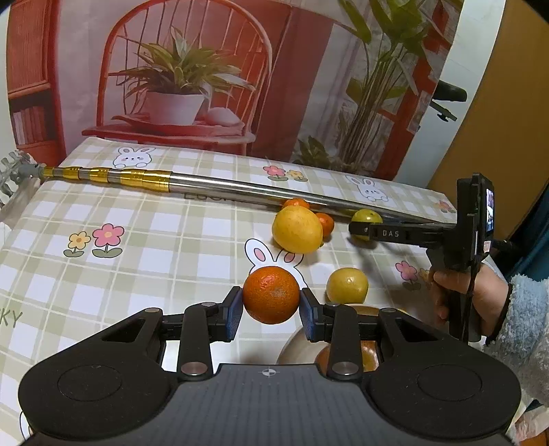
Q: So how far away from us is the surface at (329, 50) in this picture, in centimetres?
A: 49.4 centimetres
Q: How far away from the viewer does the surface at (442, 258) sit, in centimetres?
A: 23.9 centimetres
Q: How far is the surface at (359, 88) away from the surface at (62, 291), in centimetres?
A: 74.0 centimetres
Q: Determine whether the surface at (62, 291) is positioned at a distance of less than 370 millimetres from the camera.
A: yes
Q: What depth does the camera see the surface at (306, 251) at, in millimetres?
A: 301 millimetres
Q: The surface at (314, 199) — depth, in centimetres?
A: 37.2 centimetres
